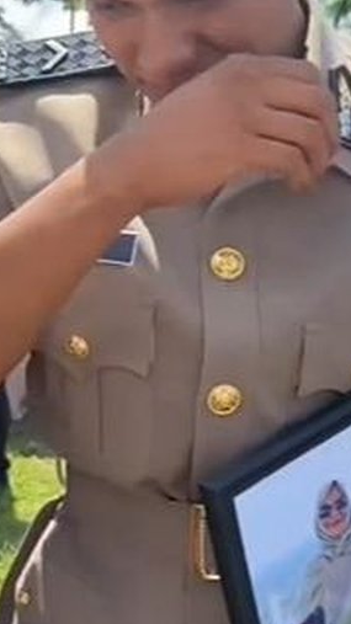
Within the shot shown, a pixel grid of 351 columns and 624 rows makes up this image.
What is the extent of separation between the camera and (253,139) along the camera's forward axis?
943 millimetres

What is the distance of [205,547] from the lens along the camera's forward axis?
3.79 feet

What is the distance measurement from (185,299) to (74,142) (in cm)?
16

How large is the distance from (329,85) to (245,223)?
13cm

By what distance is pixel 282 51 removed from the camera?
1098 millimetres

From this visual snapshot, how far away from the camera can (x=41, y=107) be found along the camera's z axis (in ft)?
3.87

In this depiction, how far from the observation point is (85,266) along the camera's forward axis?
1.00m

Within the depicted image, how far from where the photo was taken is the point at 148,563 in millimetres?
1174

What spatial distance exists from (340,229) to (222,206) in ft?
0.30

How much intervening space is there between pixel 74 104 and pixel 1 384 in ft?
0.77

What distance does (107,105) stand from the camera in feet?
3.90

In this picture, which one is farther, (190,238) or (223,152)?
(190,238)

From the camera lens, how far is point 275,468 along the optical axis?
1083 millimetres

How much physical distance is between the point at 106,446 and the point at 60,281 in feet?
0.64

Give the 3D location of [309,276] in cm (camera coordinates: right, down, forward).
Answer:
(10, -3, 112)

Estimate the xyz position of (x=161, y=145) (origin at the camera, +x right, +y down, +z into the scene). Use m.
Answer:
(-0.01, -0.11, 0.96)

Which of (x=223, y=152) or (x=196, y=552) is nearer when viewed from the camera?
(x=223, y=152)

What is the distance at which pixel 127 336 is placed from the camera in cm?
112

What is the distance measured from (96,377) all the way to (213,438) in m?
0.10

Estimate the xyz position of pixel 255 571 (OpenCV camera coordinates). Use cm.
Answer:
(6, 19, 109)

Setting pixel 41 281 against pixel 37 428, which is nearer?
pixel 41 281
